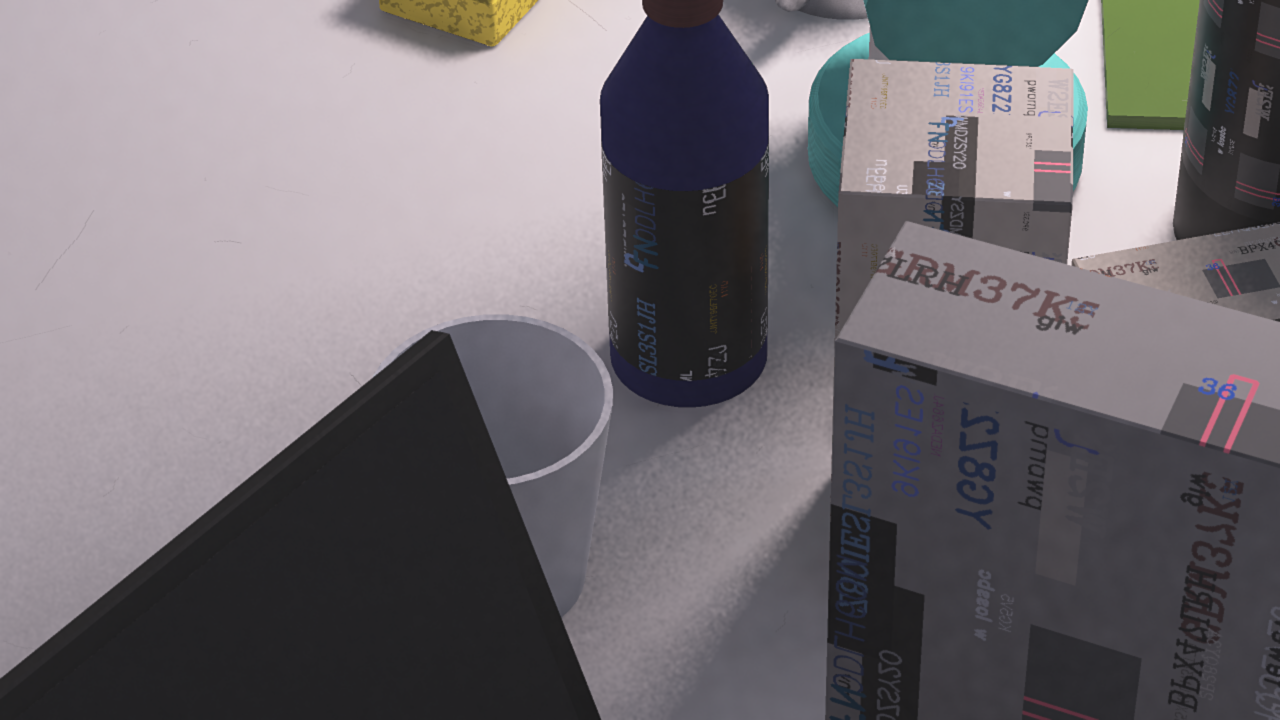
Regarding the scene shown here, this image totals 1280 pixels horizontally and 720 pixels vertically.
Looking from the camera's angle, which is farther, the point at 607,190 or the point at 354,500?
the point at 607,190

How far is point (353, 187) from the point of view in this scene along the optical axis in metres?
1.370

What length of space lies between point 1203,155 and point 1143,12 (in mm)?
169

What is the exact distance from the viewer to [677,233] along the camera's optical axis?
1203 mm

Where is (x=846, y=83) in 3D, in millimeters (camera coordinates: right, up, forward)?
(89, 119, 1358)

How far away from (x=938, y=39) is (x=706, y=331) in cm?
15.2

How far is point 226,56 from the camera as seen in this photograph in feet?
4.721

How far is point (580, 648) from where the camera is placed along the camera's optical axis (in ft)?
3.854

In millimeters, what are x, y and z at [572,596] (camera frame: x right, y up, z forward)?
(-25, -89, 1184)

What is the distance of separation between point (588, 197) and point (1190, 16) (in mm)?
293

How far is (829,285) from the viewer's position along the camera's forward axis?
131.7 centimetres

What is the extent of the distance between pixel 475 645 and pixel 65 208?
43.1 centimetres

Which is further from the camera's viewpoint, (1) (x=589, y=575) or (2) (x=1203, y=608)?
(1) (x=589, y=575)

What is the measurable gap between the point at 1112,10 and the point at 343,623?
1.988 feet

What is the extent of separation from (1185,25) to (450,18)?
333 millimetres

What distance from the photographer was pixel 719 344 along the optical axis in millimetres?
1245

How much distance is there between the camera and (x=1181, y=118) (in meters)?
1.381

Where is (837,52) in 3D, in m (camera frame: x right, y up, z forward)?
(0.086, 0.134, 1.377)

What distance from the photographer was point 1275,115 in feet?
4.075

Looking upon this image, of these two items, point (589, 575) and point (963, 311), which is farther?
point (589, 575)

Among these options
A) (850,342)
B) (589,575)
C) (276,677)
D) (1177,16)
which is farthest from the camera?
(1177,16)

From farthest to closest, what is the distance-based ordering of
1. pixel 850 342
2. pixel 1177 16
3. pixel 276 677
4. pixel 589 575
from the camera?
pixel 1177 16, pixel 589 575, pixel 276 677, pixel 850 342

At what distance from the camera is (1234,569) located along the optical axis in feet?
2.823
